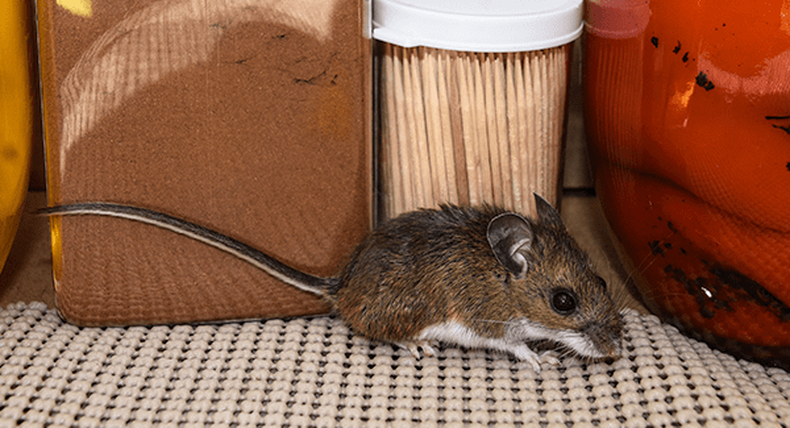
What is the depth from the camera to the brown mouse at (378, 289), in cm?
48.1
